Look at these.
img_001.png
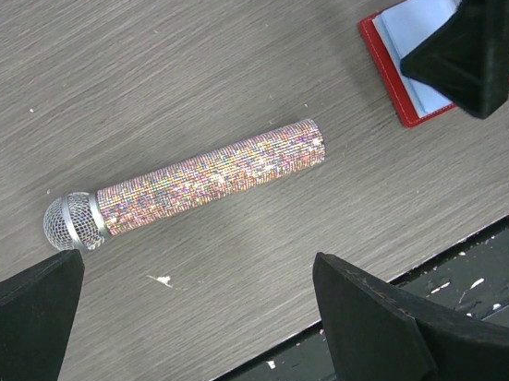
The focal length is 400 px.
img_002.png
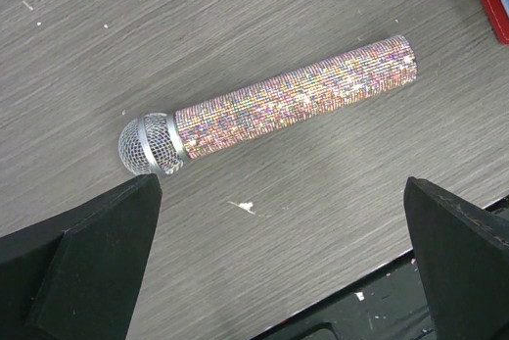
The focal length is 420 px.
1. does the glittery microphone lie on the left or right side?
left
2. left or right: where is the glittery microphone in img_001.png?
left
